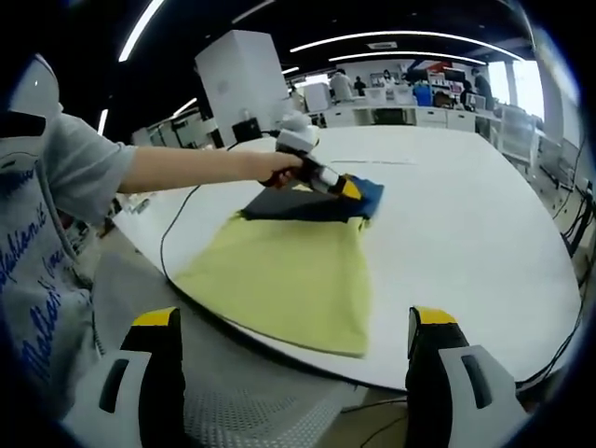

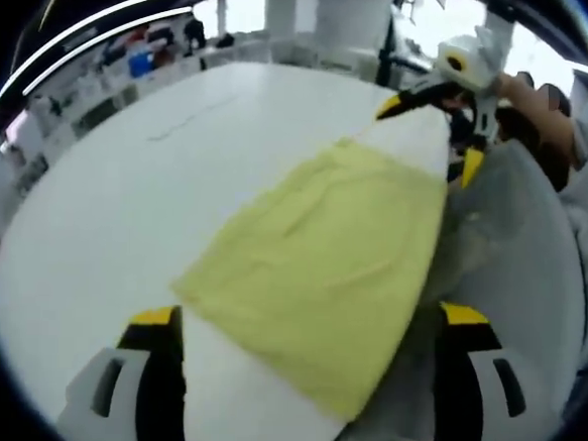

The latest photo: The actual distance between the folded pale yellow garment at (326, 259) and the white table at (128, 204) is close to 323 mm.
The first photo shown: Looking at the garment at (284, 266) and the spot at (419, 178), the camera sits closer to the garment at (284, 266).
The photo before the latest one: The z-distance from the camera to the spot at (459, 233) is 257 mm.
